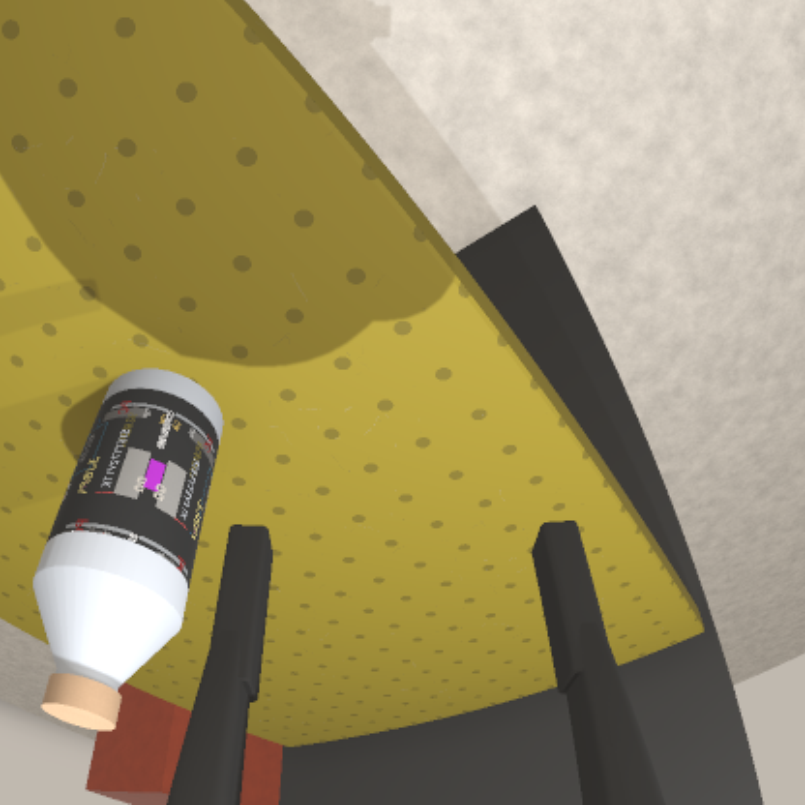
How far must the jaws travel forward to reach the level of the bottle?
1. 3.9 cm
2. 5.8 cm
2.
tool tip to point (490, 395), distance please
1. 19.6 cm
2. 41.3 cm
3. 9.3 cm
1.
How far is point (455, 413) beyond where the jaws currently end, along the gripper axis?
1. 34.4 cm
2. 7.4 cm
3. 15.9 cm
3.
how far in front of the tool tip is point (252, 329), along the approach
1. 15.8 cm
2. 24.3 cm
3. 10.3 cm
1.
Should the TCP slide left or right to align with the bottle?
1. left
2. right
1.
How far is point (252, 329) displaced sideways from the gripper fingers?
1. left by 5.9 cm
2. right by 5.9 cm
1.
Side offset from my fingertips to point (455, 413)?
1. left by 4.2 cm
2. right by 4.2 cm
2.
